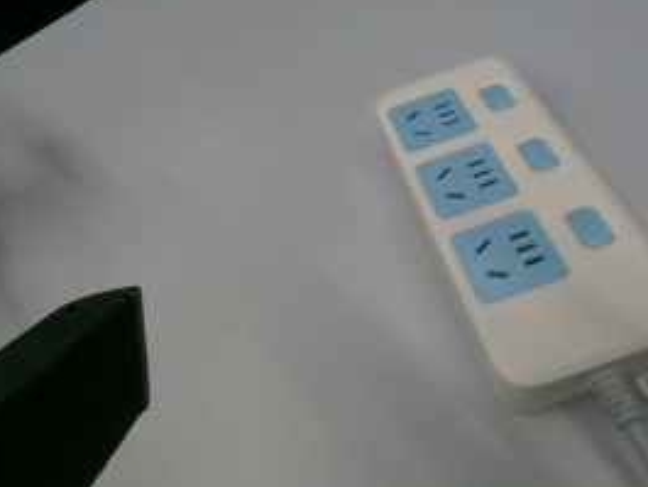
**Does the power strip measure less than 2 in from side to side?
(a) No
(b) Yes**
a

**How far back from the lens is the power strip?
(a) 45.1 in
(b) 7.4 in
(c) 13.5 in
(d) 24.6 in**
b

